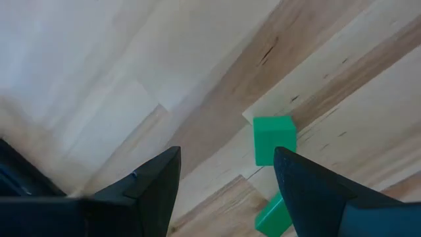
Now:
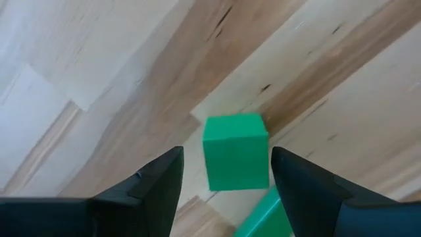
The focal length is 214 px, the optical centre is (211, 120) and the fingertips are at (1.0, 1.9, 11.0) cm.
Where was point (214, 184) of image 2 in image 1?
[260, 161]
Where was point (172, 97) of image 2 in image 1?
[229, 103]
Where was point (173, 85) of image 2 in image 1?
[231, 95]
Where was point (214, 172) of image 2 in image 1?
[259, 153]
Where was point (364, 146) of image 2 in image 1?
[368, 140]
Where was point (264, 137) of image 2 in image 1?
[293, 131]
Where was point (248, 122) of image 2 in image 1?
[282, 121]
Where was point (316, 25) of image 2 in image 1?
[331, 57]
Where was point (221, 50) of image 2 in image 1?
[264, 73]
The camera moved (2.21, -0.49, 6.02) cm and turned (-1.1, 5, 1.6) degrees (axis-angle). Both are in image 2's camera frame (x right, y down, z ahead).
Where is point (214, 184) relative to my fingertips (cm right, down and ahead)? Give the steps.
Match in image 1: (260, 161)
Lens distortion: small
Corrected for the turn = (260, 161) rotated by (1.1, -5, -1.6) degrees = (242, 155)
Shift in y = 155 - 184 = -29 px
Pixels from centre = 155 - 120 = 35 px
Depth = (focal length * move down - pixels from centre * move ahead) / shift = (214 * (-0.49) - 35 * 6.02) / (-29) = (-104.86 - 210.7) / (-29) = -315.56 / (-29) = 10.9 cm
Right of the camera = (x - centre x) * depth / focal length = (214 - 211) * 10.9 / 214 = 0.2 cm
Down from the camera = (y - centre y) * depth / focal length = (184 - 120) * 10.9 / 214 = 3.3 cm
Offset = (right, down, depth) - fingertips = (0.2, 3.3, 10.9) - (1.0, 1.9, 11.0) = (-0.8, 1.4, -0.1) cm
Between the fingers? maybe
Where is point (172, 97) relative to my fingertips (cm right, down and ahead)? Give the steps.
Match in image 1: (229, 103)
Lens distortion: small
Corrected for the turn = (229, 103) rotated by (1.1, -5, -1.6) degrees = (210, 99)
Shift in x = 210 - 172 = 38 px
Pixels from centre = 210 - 211 = -1 px
Depth = (focal length * move right - pixels from centre * move ahead) / shift = (214 * 2.21 - (-1) * 6.02) / 38 = (472.94 - (-6.02)) / 38 = 478.96 / 38 = 12.6 cm
Right of the camera = (x - centre x) * depth / focal length = (172 - 211) * 12.6 / 214 = -2.3 cm
Down from the camera = (y - centre y) * depth / focal length = (97 - 120) * 12.6 / 214 = -1.4 cm
Offset = (right, down, depth) - fingertips = (-2.3, -1.4, 12.6) - (1.0, 1.9, 11.0) = (-3.3, -3.3, 1.6) cm
Between the fingers? no
